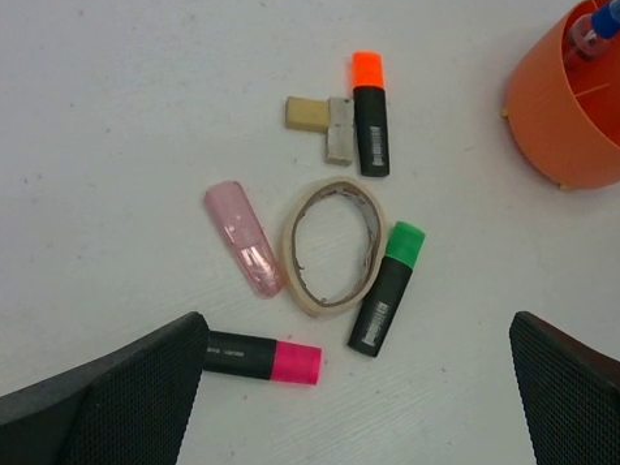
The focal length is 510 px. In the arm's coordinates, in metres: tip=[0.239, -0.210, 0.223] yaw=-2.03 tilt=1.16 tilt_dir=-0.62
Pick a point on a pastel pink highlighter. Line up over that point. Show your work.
Pastel pink highlighter: at (225, 202)
Where the gripper would land: (254, 385)
Gap right in the image ≈ -0.030 m
Gap up in the image ≈ 0.121 m
Image right, in the arm's axes = (cos(yaw), sin(yaw)) = (cos(-2.03), sin(-2.03)) = (-0.443, -0.896)
Image up, in the arm's axes = (-sin(yaw), cos(yaw)) = (0.896, -0.443)
Move = gap right * image right + gap up * image up = -0.030 * (-0.443, -0.896) + 0.121 * (0.896, -0.443) = (0.122, -0.027) m
Goal = tip + move = (0.239, -0.210) + (0.122, -0.027) = (0.361, -0.237) m
Length of the move = sqrt(0.122^2 + (-0.027)^2) = 0.125 m
Lined up before moving (within 0.02 m)? 0.125 >= 0.02, so no
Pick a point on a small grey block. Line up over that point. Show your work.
Small grey block: at (341, 108)
Where the gripper would land: (254, 385)
Gap right in the image ≈ 0.051 m
Gap up in the image ≈ 0.213 m
Image right, in the arm's axes = (cos(yaw), sin(yaw)) = (cos(-2.03), sin(-2.03)) = (-0.443, -0.896)
Image up, in the arm's axes = (-sin(yaw), cos(yaw)) = (0.896, -0.443)
Move = gap right * image right + gap up * image up = 0.051 * (-0.443, -0.896) + 0.213 * (0.896, -0.443) = (0.168, -0.140) m
Goal = tip + move = (0.239, -0.210) + (0.168, -0.140) = (0.407, -0.350) m
Length of the move = sqrt(0.168^2 + (-0.140)^2) = 0.219 m
Lined up before moving (within 0.02 m)? 0.219 >= 0.02, so no
